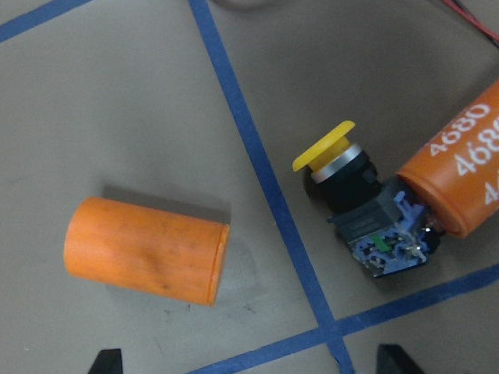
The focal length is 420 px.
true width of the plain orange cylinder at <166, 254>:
4.4 cm
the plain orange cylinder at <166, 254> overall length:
8.3 cm
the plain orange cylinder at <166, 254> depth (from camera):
21.0 cm
